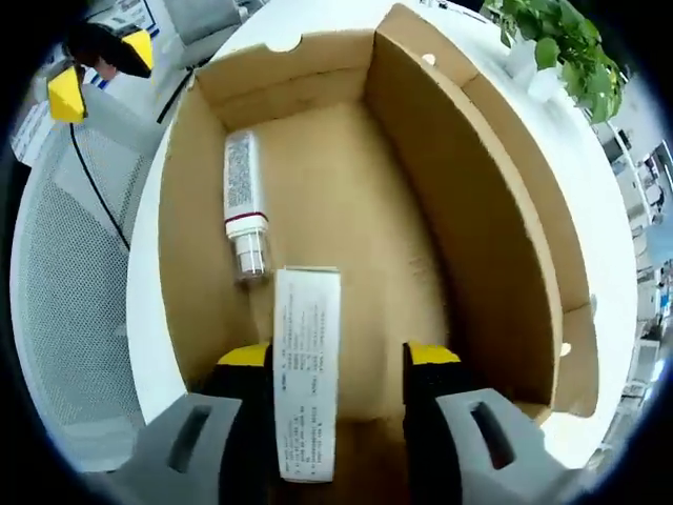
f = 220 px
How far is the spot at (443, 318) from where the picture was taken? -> 14.4 cm
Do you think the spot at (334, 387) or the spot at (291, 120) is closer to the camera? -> The spot at (334, 387)
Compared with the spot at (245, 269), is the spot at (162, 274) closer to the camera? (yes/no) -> Yes
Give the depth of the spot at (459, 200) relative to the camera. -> 11.6 cm
